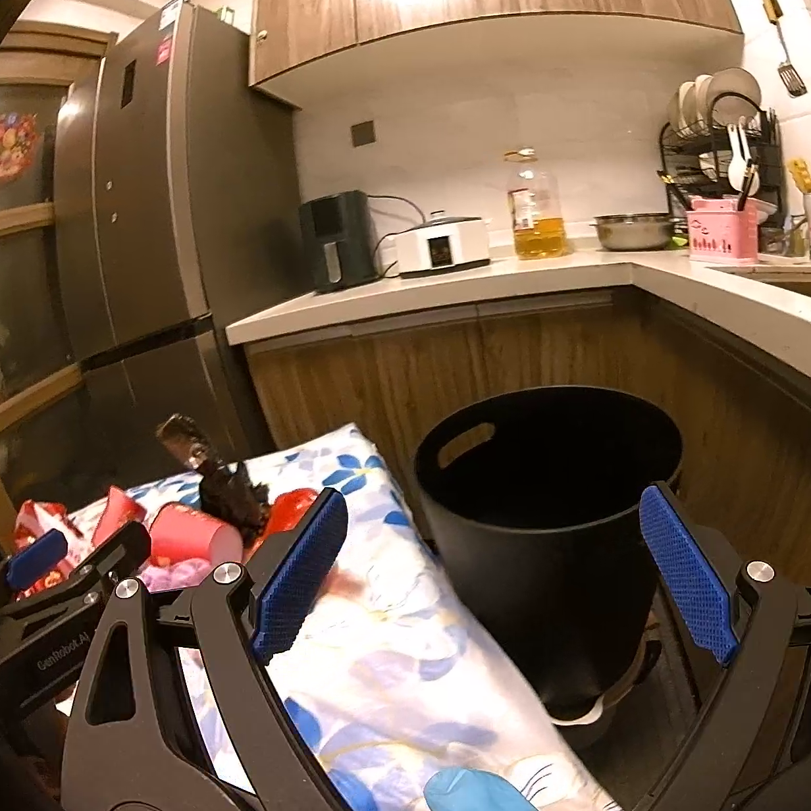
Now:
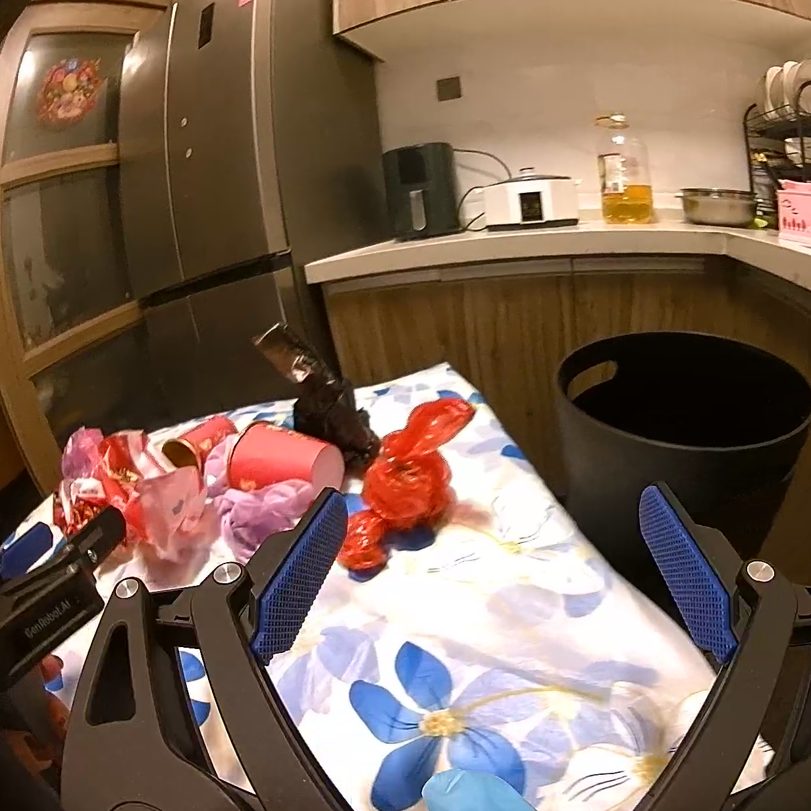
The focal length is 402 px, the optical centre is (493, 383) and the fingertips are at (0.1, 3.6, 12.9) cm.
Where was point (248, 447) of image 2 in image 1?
[161, 527]
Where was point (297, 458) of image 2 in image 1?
[197, 538]
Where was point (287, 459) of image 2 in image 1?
[189, 539]
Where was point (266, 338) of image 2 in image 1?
[165, 428]
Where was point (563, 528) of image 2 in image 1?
[428, 596]
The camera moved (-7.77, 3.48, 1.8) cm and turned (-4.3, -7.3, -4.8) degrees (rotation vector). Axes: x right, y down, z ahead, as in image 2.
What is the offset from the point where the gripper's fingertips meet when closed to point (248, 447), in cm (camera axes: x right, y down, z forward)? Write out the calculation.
Same point in image 1: (161, 527)
Lens distortion: too large to triangulate
Depth by eye ≈ 27.7 cm
Right of the camera ≈ -19.8 cm
Down from the camera ≈ 5.2 cm
Offset = (right, down, depth) - fingertips = (-19.8, 5.2, 27.7) - (0.1, 3.6, 12.9) = (-19.9, 1.6, 14.8) cm
Between the fingers? no
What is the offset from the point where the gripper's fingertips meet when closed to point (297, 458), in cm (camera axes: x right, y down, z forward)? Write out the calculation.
Same point in image 1: (197, 538)
Lens distortion: too large to triangulate
Depth by eye ≈ 27.3 cm
Right of the camera ≈ -14.8 cm
Down from the camera ≈ 5.6 cm
Offset = (right, down, depth) - fingertips = (-14.8, 5.6, 27.3) - (0.1, 3.6, 12.9) = (-14.9, 2.0, 14.4) cm
Between the fingers? no
